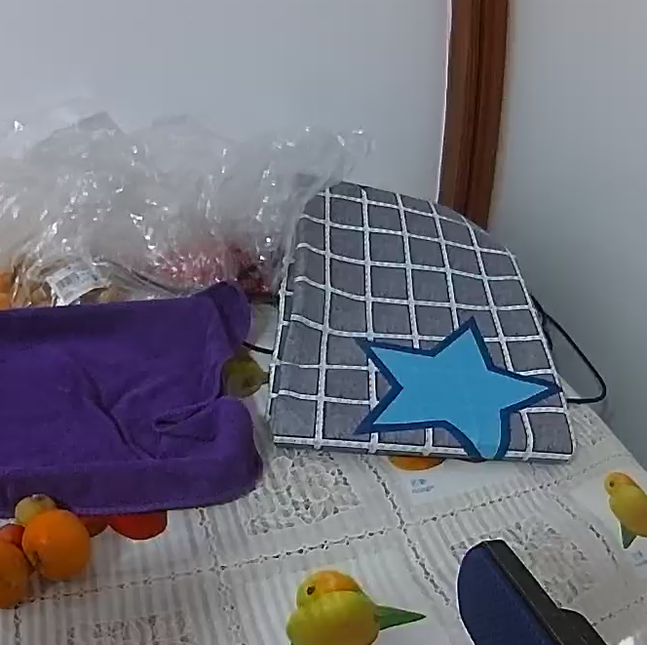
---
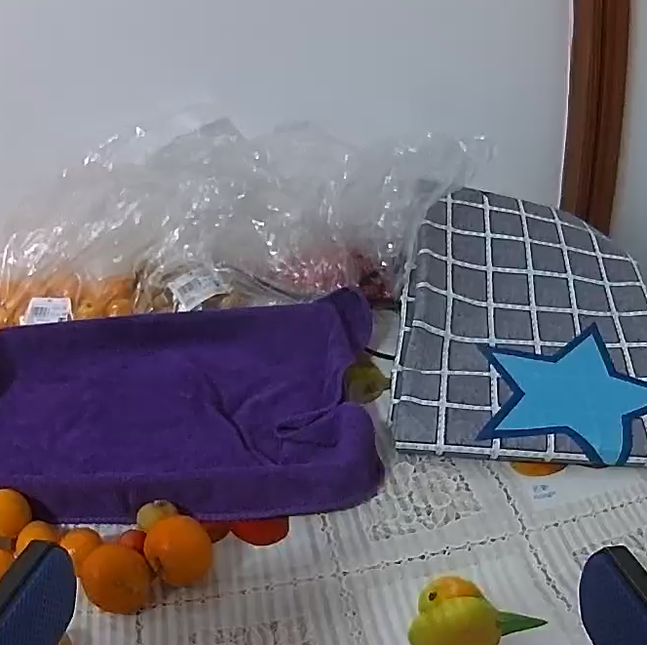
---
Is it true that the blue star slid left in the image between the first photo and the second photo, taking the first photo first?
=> no
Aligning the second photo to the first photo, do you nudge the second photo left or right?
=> left
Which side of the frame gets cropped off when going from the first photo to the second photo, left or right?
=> right
